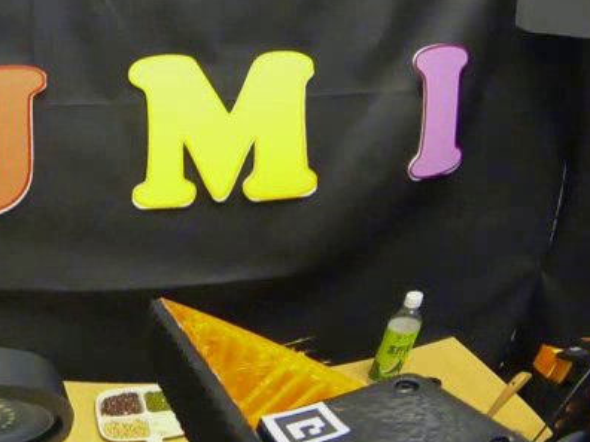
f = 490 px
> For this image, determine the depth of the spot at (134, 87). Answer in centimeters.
72.1 centimeters
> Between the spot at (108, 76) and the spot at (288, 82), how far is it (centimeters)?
31.8 centimeters
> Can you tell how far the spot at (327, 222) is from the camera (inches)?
35.4 inches
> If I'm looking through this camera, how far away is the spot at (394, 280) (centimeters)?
96.8 centimeters
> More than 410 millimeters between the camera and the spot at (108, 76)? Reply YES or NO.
YES
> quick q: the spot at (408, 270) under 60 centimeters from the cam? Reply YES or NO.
NO
